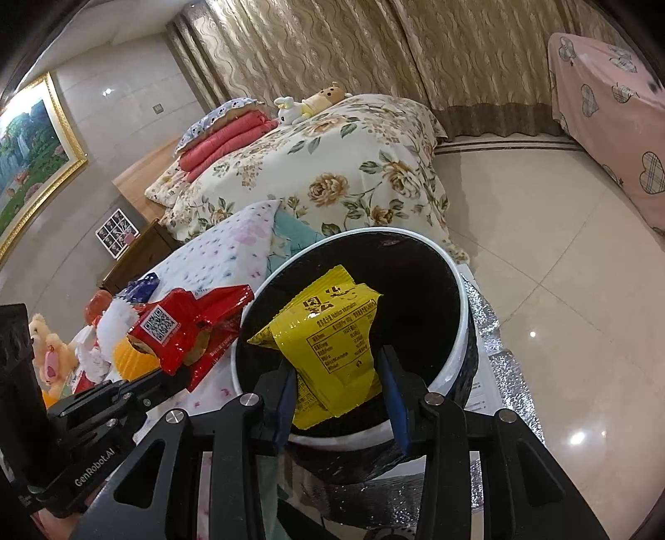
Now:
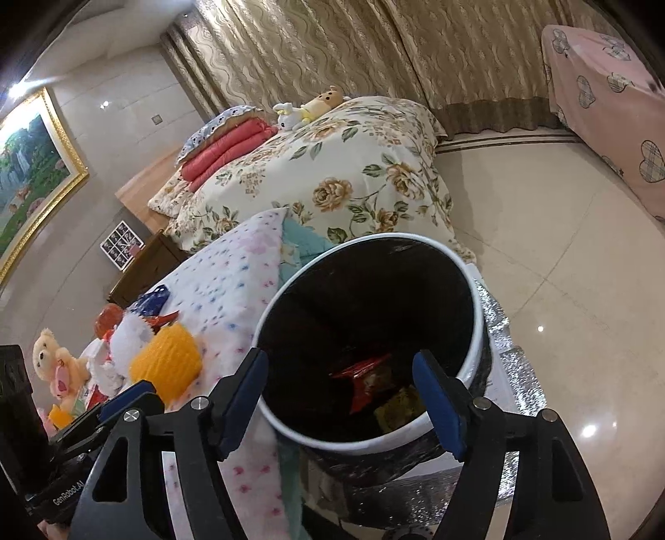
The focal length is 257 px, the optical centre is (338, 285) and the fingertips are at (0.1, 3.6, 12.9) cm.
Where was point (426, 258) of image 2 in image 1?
[415, 255]
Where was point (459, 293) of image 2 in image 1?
[446, 290]
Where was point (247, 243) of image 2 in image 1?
[238, 233]
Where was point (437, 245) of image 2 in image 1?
[426, 241]
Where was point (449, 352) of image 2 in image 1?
[435, 350]
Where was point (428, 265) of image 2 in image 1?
[416, 261]
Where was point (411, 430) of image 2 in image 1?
[386, 428]
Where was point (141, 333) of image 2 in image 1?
[127, 319]
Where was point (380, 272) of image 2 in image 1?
[368, 266]
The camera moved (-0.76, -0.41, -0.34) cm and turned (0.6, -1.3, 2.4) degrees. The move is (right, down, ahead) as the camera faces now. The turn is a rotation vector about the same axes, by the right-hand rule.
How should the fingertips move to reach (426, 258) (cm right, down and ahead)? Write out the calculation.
Match in image 1: (415, 255)
Lens distortion: small
Without the rotation = (415, 255) rotated by (-0.6, 1.3, -2.4) degrees = (420, 254)
Shift in x = 420 - 426 = -6 px, too small to triangulate
Depth ≈ 22.6 cm
Right of the camera ≈ 8.1 cm
Down from the camera ≈ -2.4 cm
Offset = (right, down, depth) - fingertips = (8.1, -2.4, 22.6) - (0.1, 3.6, 12.9) = (8.0, -6.0, 9.7) cm
If I closed now, would that point be between the fingertips? no
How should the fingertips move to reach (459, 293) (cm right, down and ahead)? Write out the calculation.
Match in image 1: (446, 290)
Lens distortion: small
Without the rotation = (446, 290) rotated by (-0.6, 1.3, -2.4) degrees = (453, 288)
Shift in x = 453 - 459 = -6 px, too small to triangulate
Depth ≈ 19.2 cm
Right of the camera ≈ 9.8 cm
Down from the camera ≈ 0.7 cm
Offset = (right, down, depth) - fingertips = (9.8, 0.7, 19.2) - (0.1, 3.6, 12.9) = (9.7, -2.9, 6.3) cm
If I closed now, would that point be between the fingertips? no
